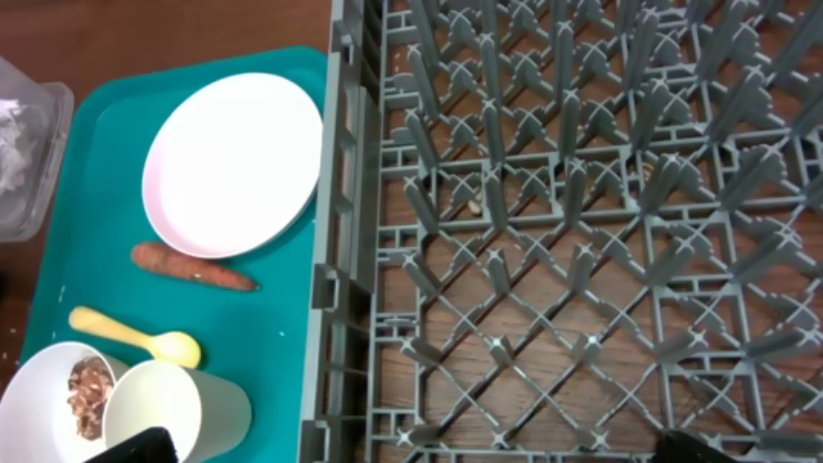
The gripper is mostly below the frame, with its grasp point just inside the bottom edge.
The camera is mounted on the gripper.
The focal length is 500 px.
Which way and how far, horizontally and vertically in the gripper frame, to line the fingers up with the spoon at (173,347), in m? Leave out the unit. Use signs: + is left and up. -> (0.205, -0.161)
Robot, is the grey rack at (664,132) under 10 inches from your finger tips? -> No
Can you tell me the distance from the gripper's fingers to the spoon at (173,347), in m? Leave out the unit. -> 0.386
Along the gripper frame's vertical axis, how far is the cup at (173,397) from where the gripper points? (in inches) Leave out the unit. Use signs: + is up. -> -5.7
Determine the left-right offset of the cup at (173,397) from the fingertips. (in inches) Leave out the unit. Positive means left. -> 6.4
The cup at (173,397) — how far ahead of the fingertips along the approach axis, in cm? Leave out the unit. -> 19.7
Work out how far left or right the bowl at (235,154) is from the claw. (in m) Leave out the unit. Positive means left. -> 0.172
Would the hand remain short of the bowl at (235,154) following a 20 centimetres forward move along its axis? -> Yes
